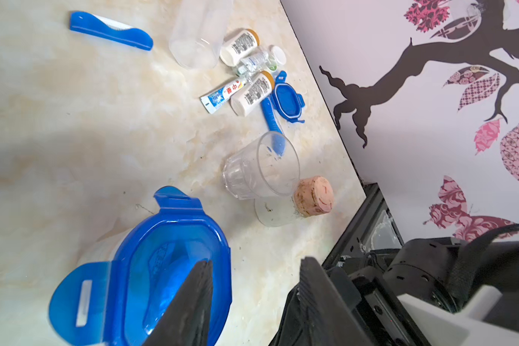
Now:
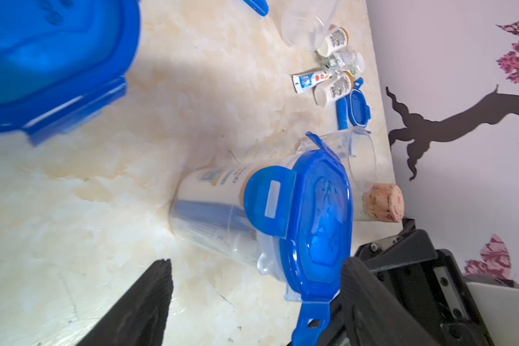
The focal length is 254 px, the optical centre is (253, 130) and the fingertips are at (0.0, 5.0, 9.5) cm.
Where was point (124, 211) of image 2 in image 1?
[9, 323]
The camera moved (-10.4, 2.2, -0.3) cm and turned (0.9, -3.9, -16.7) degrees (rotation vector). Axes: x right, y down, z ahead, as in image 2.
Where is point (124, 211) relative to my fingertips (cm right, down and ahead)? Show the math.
Same point in image 1: (9, 323)
Lens distortion: small
Without the rotation = (9, 323) rotated by (-0.9, 3.9, 16.7) degrees = (-4, 244)
Parallax in x = -4 - 124 = -128 px
Pixels from centre = -4 - 253 = -257 px
Depth = (focal length * move right - pixels from centre * move ahead) / parallax = (254 * (-10.4) - (-257) * (-0.3)) / (-128) = (-2641.6 - 77.1) / (-128) = -2718.7 / (-128) = 21.2 cm
Right of the camera ~ -10.8 cm
Down from the camera ~ 6.3 cm
From the fingertips = (right, down, depth) - fingertips = (-10.8, 6.3, 21.2) - (0.0, 5.0, 9.5) = (-10.8, 1.3, 11.7) cm
Is that point where the fingertips would close? no
